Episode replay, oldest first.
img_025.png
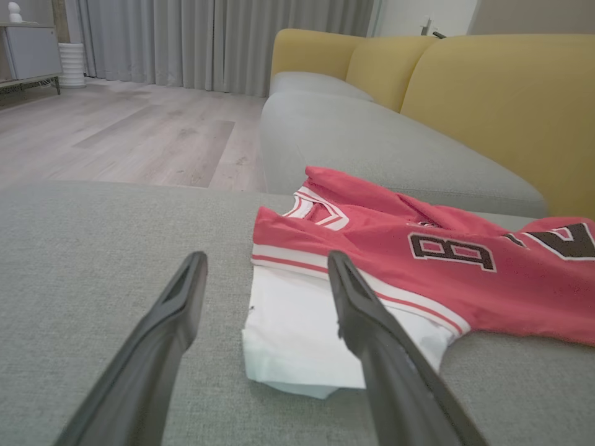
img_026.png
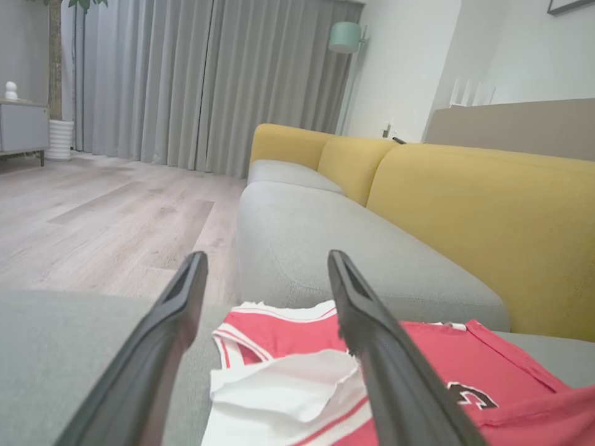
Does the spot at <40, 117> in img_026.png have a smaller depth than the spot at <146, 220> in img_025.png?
no
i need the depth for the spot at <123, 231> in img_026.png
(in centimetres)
141.4
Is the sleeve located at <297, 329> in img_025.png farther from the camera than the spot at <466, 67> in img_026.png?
no
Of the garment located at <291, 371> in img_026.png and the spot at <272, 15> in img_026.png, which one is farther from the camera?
spot at <272, 15> in img_026.png
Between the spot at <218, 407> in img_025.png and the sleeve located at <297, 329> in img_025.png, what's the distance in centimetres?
6.2
